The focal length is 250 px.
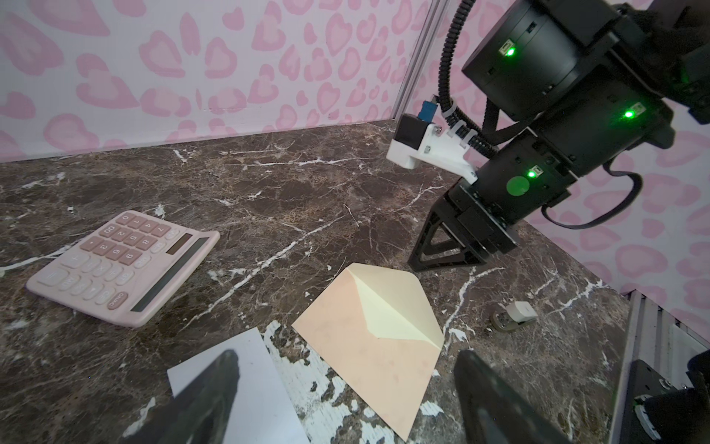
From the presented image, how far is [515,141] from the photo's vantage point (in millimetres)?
203

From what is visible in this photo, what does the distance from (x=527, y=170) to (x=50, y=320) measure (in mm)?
449

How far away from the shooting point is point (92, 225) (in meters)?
0.31

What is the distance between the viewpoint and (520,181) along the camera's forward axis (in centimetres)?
19.9

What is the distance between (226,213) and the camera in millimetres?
381

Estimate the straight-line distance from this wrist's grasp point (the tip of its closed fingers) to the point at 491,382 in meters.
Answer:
0.05

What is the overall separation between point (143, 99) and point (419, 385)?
58.1 cm

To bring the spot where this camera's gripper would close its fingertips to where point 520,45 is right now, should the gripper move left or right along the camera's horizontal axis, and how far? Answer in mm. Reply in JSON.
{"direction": "right", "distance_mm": 116}

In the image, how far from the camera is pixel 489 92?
19.1 centimetres

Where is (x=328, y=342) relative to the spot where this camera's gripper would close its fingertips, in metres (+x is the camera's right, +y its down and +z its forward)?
(-0.019, 0.082, 0.198)

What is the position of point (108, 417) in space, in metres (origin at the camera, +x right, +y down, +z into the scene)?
(-0.199, 0.153, 0.208)

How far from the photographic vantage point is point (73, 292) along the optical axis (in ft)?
0.79

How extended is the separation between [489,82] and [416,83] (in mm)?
677

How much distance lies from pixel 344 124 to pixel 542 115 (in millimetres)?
601

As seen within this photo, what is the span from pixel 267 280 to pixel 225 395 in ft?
0.82

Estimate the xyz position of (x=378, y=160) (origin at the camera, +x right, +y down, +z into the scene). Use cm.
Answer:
(7.9, -13.8, 60.5)

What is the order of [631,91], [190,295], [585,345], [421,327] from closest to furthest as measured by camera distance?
[631,91] < [190,295] < [421,327] < [585,345]

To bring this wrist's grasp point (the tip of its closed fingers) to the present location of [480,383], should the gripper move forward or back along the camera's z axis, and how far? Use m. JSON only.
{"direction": "back", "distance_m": 0.018}

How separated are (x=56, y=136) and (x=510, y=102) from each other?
606 millimetres

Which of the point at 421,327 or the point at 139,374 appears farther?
the point at 421,327

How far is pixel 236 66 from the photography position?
18.81 inches

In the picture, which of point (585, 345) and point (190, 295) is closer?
point (190, 295)

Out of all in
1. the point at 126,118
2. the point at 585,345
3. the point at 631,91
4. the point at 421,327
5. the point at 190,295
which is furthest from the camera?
the point at 126,118

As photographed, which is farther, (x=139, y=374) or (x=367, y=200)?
(x=367, y=200)

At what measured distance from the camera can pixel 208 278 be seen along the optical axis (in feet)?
1.01

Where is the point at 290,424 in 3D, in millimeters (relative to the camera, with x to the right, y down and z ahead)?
(-51, 179, 234)

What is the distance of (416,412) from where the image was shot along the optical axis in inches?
10.54
